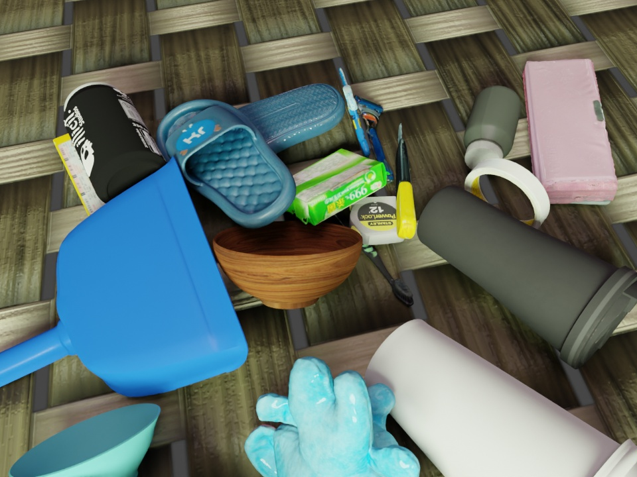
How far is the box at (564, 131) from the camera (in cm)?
76.1
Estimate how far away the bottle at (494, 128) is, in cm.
74.1
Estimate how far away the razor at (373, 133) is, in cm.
76.3
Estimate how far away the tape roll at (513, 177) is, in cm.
65.7
